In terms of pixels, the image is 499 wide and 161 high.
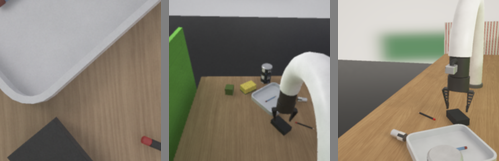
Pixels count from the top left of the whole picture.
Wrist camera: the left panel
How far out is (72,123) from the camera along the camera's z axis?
19.4 cm

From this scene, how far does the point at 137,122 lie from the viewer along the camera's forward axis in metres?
0.20

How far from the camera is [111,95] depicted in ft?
0.65

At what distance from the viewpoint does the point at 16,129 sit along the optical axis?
0.631ft

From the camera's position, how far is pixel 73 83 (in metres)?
0.20

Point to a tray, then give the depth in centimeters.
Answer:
(39,15), 20.1 centimeters

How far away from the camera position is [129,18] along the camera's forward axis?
7.10 inches
